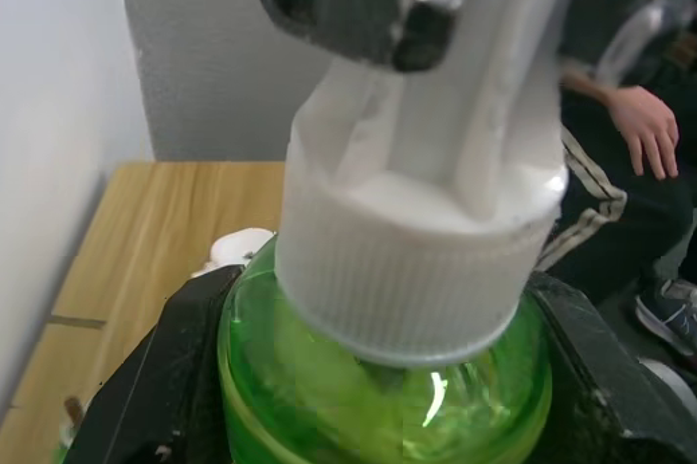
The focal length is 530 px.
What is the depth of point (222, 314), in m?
0.070
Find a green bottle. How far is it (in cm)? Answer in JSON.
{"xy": [384, 409], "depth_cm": 5.8}
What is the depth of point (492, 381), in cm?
6.2
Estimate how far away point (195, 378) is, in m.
0.060
